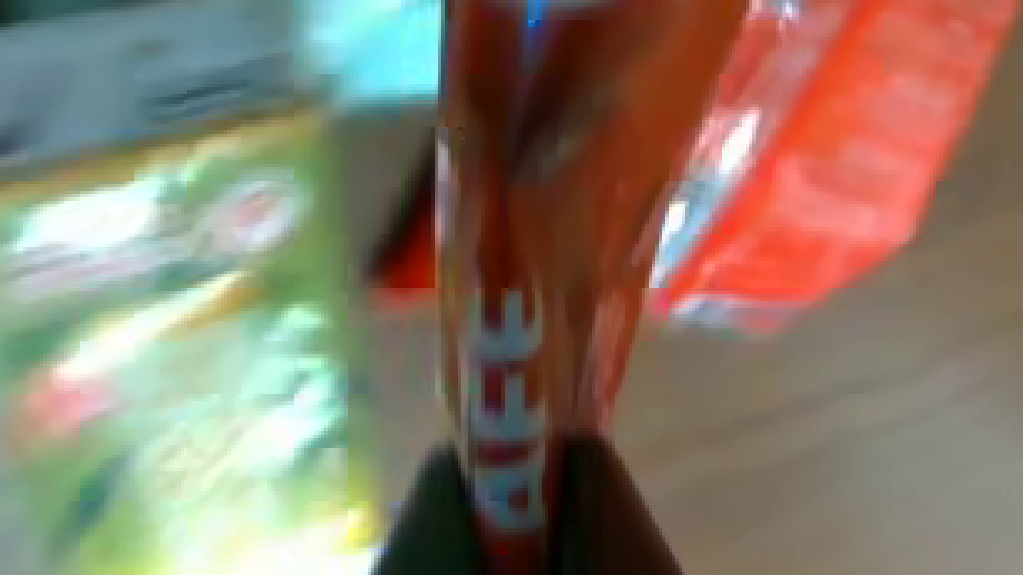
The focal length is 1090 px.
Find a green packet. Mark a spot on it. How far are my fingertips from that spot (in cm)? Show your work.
Where the fingertips would meet: at (495, 533), depth ≈ 9.5 cm
Green packet: at (132, 269), depth ≈ 15.0 cm
Ahead = object depth − fingertip depth = 15.0 − 9.5 = 5.5 cm
Right of the fingertips ≈ -5.0 cm
Down from the fingertips ≈ -1.6 cm
Straight-line distance = √(ahead² + right² + down²) = √(5.5² + (-5.0)² + (-1.6)²) = 7.6 cm
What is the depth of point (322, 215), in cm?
16.2
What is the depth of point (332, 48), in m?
0.183
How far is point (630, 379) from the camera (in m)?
0.283
